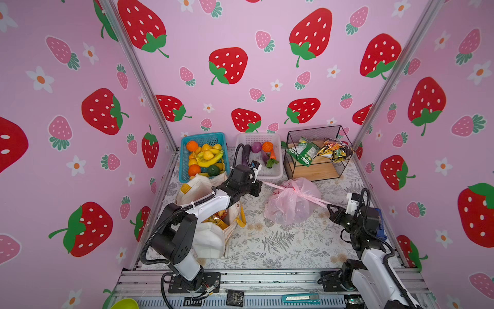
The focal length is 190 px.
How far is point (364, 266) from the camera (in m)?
0.591
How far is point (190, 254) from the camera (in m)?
0.566
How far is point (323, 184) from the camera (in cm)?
106.4
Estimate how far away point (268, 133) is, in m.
1.193
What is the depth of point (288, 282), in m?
0.766
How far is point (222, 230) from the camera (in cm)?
67.9
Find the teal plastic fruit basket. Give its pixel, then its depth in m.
(221, 139), 1.177 m
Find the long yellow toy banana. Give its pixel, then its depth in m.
(201, 159), 1.117 m
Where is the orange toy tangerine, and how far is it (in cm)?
(192, 146), 114.2 cm
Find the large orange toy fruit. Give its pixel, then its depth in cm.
(194, 169), 106.2 cm
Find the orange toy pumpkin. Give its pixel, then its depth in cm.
(267, 146), 116.3 cm
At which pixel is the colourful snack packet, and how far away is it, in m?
(337, 151), 0.924 m
